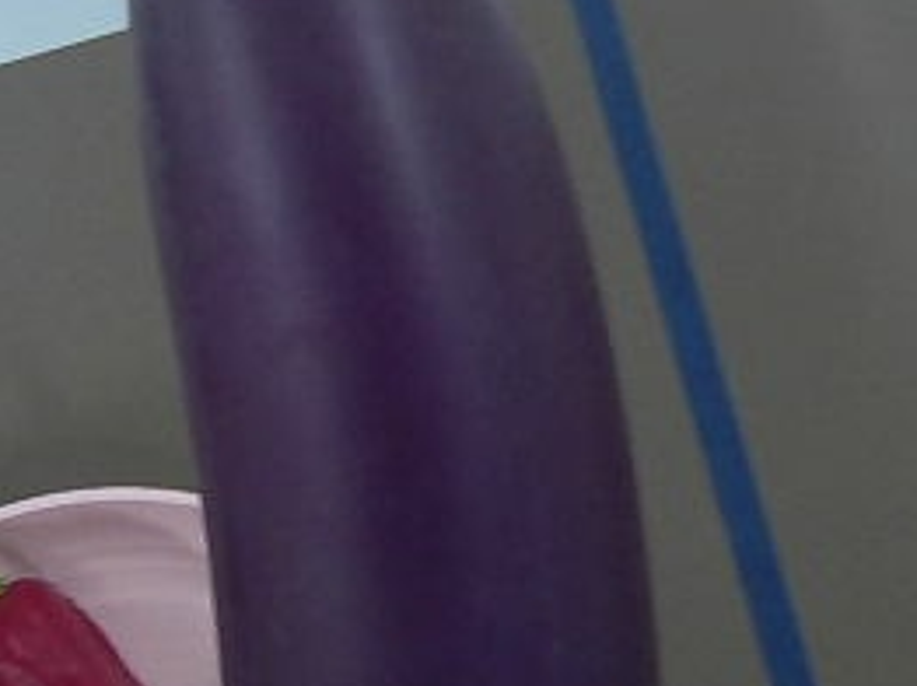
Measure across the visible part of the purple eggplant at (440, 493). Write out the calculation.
True size ≈ 3.4 cm
Edge pixels: (208, 518), (633, 474)
Size in pixels = √((633 - 208)² + (518 - 474)²) = 427 px
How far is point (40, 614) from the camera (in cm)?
39.9
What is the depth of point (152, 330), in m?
0.418
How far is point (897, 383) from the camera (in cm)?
39.3
